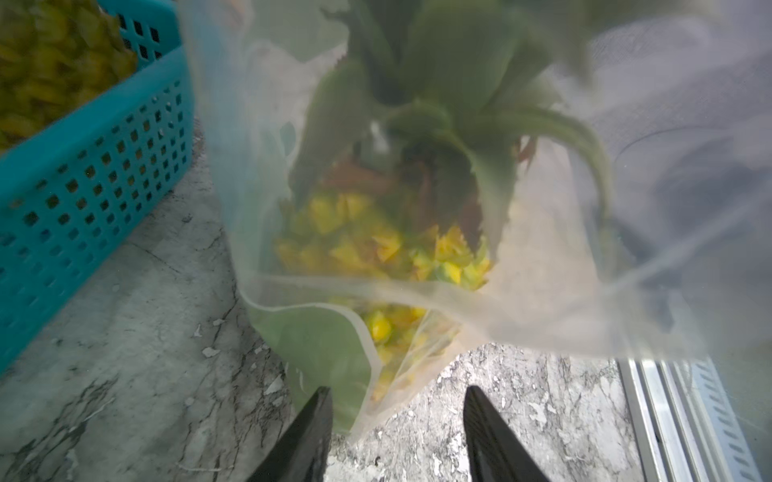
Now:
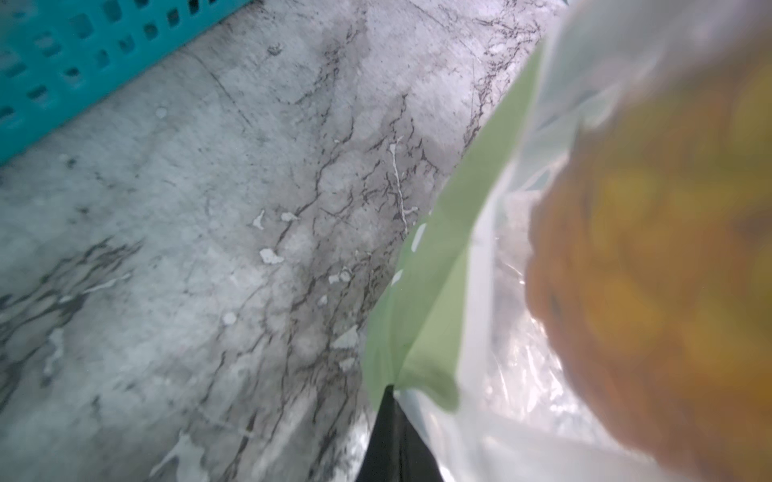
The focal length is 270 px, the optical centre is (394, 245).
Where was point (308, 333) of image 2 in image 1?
[246, 391]
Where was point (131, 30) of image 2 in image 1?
[92, 250]
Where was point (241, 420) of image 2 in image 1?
[209, 463]
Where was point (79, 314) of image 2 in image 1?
[83, 435]
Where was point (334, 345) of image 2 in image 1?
[267, 392]
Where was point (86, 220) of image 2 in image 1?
[77, 374]
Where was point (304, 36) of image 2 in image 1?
[206, 202]
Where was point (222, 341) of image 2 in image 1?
[187, 417]
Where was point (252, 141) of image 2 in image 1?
[183, 283]
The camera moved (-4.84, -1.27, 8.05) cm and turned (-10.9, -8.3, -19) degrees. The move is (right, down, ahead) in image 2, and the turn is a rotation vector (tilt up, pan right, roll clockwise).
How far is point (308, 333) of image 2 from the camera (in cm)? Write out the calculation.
Match in image 1: (246, 391)
Lens distortion: small, but non-square pixels can throw off triangulation
Estimated depth ≈ 11.0 cm
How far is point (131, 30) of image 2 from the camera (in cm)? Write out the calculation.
Match in image 1: (92, 250)
Lens distortion: small, but non-square pixels can throw off triangulation
Estimated depth ≈ 9.5 cm
